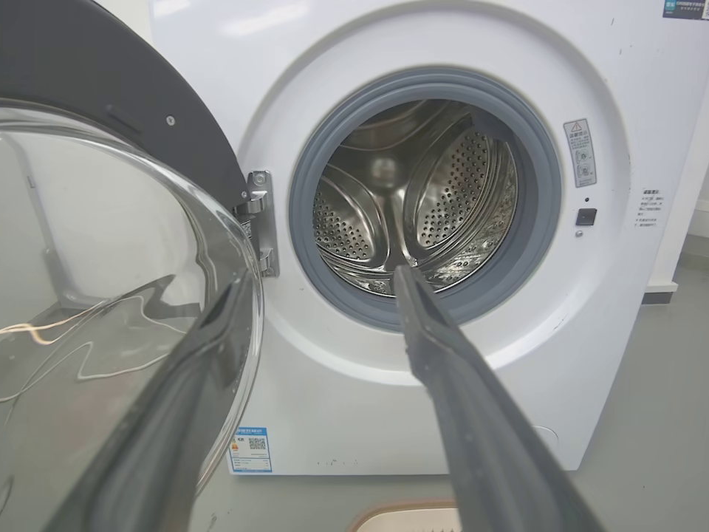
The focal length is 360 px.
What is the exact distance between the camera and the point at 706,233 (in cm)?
159.5

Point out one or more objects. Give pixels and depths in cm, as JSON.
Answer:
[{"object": "white washing machine", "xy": [600, 310], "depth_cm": 51.0}]

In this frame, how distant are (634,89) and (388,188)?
1.611 feet

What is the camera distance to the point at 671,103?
15.92 inches

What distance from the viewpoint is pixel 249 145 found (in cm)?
42.5

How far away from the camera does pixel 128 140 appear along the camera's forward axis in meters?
0.257

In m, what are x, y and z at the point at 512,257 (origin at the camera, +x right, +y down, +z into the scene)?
(0.214, -0.012, 0.513)

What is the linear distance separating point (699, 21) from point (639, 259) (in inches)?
10.65

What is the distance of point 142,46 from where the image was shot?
0.253 m

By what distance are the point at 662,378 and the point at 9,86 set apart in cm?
123.5

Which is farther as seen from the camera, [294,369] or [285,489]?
[285,489]

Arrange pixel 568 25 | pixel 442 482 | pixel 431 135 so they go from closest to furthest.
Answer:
pixel 568 25 < pixel 442 482 < pixel 431 135

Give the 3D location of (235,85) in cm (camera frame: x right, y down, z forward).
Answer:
(-13.0, -19.7, 38.2)

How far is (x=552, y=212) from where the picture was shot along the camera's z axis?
0.471 metres

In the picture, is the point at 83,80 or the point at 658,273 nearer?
the point at 83,80

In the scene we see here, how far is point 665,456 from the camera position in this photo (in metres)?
0.707

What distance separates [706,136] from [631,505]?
0.990 m

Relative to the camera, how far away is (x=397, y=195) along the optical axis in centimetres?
84.0
